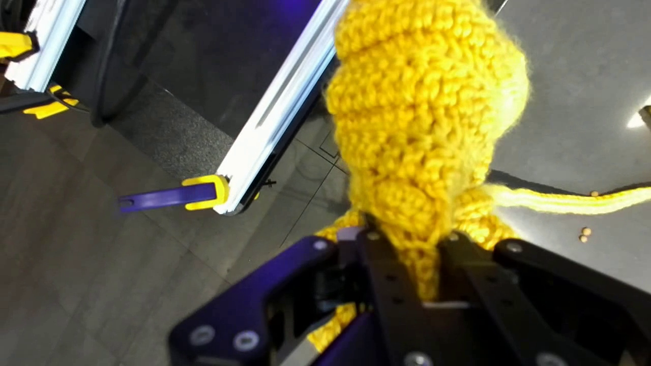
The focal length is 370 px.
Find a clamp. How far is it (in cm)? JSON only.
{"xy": [190, 195], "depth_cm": 31.5}
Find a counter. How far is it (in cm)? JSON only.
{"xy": [585, 127], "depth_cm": 30.1}
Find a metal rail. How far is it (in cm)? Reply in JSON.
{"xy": [285, 109], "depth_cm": 32.0}
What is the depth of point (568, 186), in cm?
30.7
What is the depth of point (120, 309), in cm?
159.3
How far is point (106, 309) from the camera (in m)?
1.62
